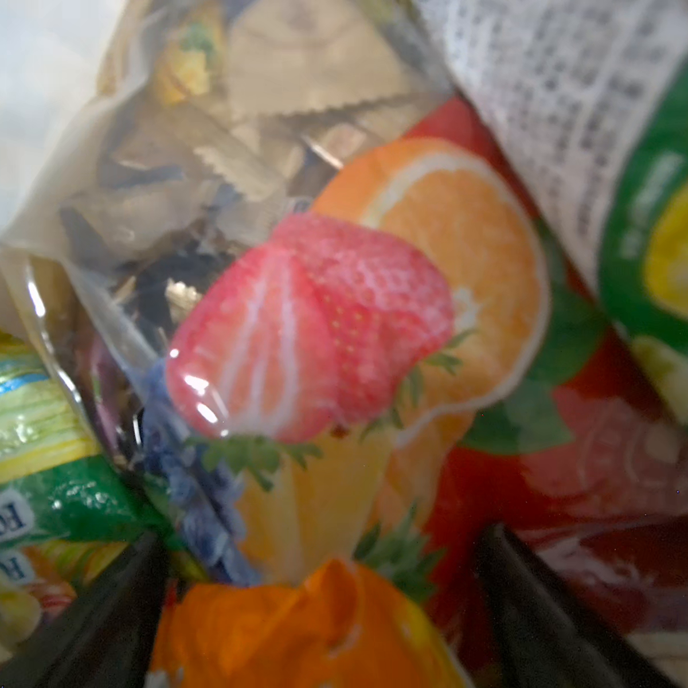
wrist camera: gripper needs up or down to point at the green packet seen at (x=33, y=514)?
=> up
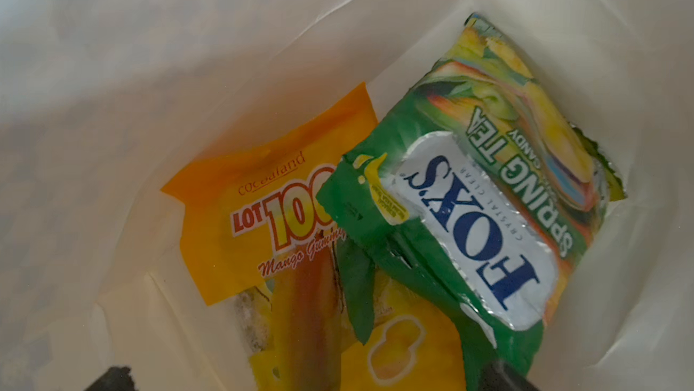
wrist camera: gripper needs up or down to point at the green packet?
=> up
